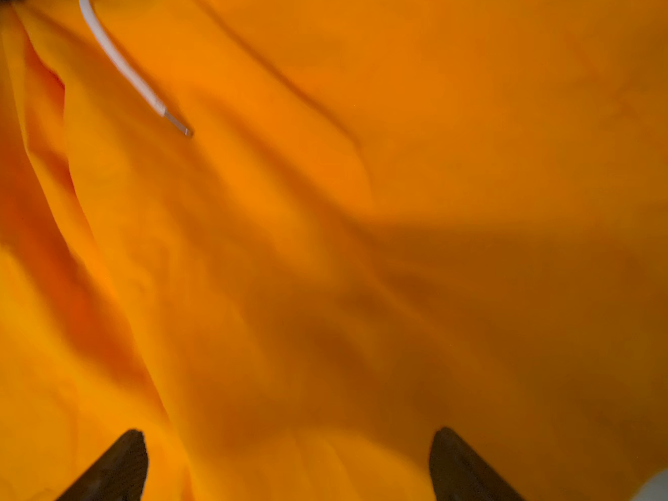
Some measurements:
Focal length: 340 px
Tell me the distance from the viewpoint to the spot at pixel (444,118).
6.5 in
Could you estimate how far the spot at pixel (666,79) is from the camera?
6.0 in
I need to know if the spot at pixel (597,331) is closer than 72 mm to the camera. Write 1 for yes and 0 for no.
0
